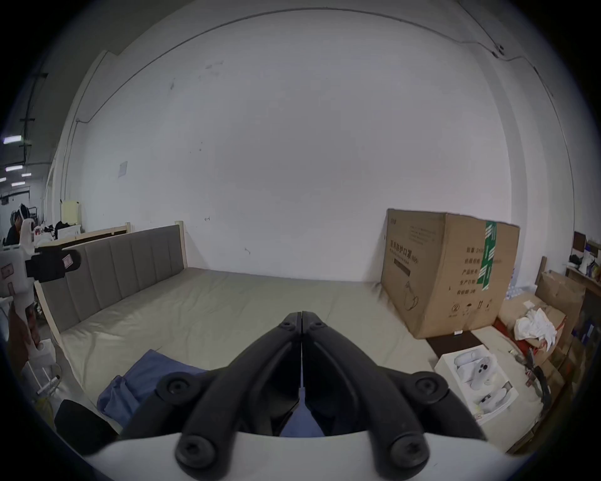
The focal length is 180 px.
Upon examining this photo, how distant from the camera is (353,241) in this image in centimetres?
111.1

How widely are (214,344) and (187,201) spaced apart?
1.126 m

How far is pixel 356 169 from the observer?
1.028 meters

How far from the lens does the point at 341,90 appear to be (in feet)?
3.042

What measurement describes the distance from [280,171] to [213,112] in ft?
2.577

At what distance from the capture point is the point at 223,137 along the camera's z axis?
1.082 m

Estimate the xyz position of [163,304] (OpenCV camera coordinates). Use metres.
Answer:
(-0.704, 0.326, 0.700)

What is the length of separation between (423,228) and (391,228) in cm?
38.4

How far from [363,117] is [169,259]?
1.689 metres

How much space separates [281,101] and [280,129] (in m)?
0.233

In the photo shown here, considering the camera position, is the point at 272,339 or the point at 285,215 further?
the point at 285,215

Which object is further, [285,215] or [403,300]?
[285,215]

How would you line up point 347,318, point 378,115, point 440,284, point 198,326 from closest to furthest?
point 440,284, point 198,326, point 347,318, point 378,115

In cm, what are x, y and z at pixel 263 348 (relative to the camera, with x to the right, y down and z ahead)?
(-1.7, 4.9, 7.1)

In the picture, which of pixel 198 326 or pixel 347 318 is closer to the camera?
pixel 198 326

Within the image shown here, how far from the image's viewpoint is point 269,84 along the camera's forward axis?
96.9 centimetres

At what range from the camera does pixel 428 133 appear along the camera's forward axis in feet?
2.901

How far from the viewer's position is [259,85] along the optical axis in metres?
0.976

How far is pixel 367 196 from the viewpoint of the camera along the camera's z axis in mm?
1049

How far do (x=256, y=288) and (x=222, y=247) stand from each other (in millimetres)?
451

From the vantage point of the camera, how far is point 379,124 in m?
0.942

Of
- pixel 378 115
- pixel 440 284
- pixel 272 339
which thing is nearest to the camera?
pixel 272 339

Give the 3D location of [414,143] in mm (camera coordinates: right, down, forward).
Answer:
(771, -658, 922)
